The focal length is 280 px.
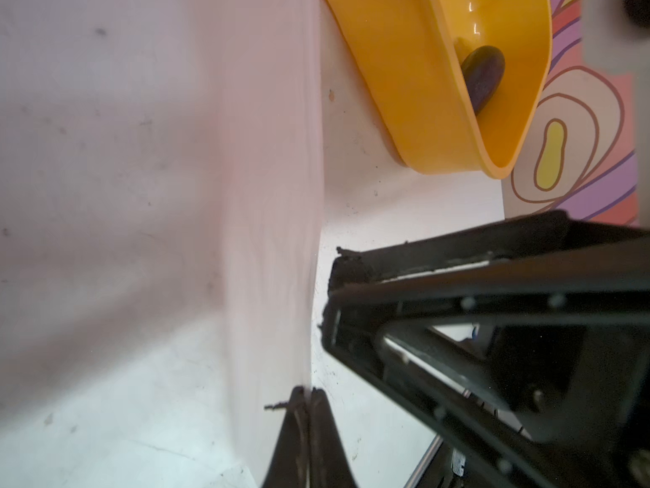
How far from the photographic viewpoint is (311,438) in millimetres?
72

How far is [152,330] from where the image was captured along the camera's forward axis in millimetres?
121

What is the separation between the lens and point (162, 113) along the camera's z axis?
4.78 inches

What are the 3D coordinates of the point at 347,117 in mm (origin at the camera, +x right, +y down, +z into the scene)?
(16, -86, 207)

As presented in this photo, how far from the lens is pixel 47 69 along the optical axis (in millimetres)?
95

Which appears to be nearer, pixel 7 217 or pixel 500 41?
pixel 7 217

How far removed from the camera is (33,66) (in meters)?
0.092

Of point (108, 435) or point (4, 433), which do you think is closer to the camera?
point (4, 433)

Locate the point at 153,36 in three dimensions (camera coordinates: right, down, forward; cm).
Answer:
(-7.6, -8.5, 11.8)

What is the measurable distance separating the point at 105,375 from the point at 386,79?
0.225 m

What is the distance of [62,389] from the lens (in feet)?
0.327

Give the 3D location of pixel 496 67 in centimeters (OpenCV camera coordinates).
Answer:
(16.6, -16.2, 28.9)

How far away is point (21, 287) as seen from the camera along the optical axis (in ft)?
0.300

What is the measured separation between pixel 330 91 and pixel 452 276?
0.531ft

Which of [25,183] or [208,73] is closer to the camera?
[25,183]

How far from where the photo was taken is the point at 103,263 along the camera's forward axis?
108 millimetres

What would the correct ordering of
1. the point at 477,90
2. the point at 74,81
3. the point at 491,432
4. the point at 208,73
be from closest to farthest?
1. the point at 491,432
2. the point at 74,81
3. the point at 208,73
4. the point at 477,90

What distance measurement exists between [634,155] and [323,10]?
17.09 inches

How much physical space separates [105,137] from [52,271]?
52 mm

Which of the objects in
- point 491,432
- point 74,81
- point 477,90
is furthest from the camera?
point 477,90

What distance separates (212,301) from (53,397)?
0.066m

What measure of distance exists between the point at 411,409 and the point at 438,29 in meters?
0.174

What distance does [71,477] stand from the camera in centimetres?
10.2
